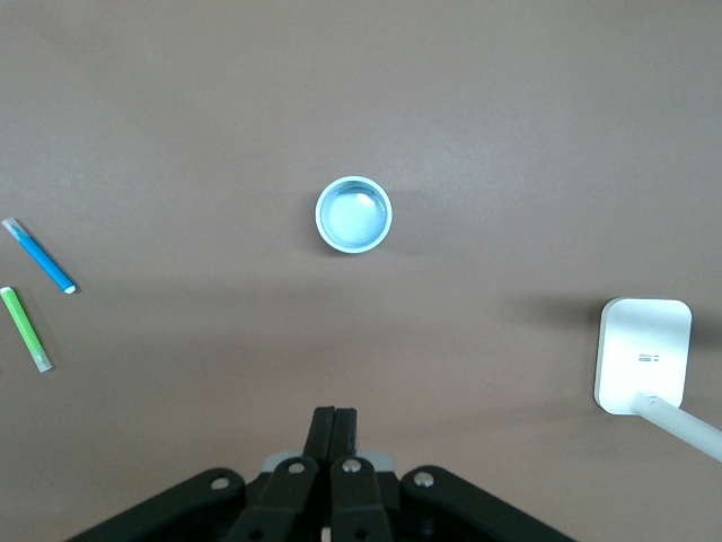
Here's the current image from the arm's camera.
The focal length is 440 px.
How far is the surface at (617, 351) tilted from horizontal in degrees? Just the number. 1
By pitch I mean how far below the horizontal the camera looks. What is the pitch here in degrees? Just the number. 83
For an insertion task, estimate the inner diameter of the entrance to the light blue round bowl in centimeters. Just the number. 8.0
